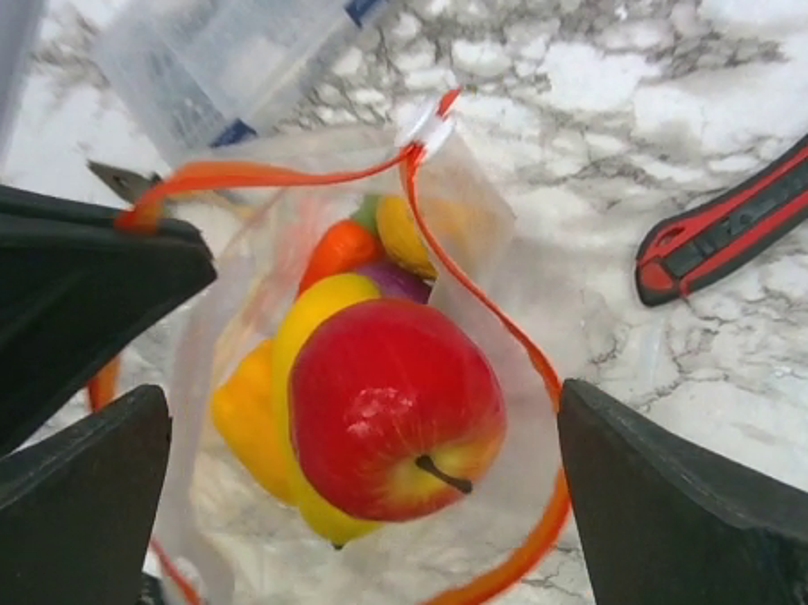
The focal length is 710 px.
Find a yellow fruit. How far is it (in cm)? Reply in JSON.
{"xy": [398, 233], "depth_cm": 34.0}
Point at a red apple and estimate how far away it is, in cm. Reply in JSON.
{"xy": [398, 421], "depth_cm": 22.3}
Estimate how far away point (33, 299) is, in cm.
16.5
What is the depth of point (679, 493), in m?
0.09
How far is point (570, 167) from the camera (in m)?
0.40
